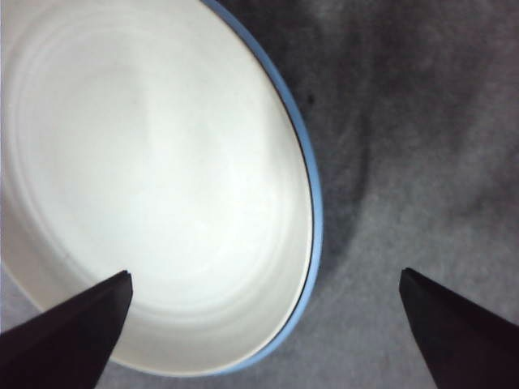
What distance lies between the white plate at (146, 178) and the tips of the gripper?
Answer: 113 mm.
